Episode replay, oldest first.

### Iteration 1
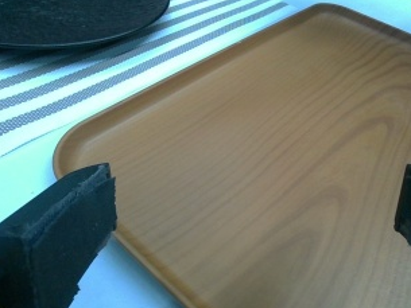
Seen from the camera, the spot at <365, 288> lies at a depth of 13.9 cm.
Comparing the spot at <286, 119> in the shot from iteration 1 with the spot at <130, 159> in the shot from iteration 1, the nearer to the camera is the spot at <130, 159> in the shot from iteration 1.
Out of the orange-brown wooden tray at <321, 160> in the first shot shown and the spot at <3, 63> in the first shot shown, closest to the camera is the orange-brown wooden tray at <321, 160> in the first shot shown.

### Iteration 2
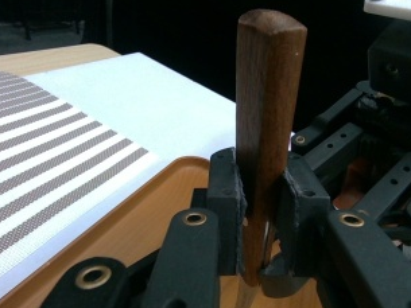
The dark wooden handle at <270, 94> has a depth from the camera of 7.5 cm.
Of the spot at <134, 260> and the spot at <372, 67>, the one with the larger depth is the spot at <134, 260>.
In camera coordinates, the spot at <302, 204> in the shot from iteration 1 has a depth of 16.9 cm.

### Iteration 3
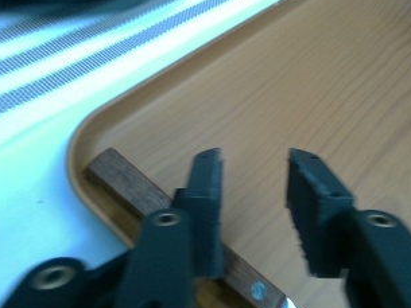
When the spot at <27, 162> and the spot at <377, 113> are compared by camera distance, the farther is the spot at <377, 113>.
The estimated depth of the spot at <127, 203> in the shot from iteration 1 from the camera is 16.2 cm.
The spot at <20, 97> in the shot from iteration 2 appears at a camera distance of 36.1 cm.
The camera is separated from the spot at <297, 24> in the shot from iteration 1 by 32.8 cm.
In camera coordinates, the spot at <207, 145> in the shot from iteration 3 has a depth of 15.6 cm.
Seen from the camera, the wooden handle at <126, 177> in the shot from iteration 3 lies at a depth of 13.3 cm.
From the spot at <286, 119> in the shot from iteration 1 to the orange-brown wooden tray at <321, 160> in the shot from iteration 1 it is 4.4 cm.
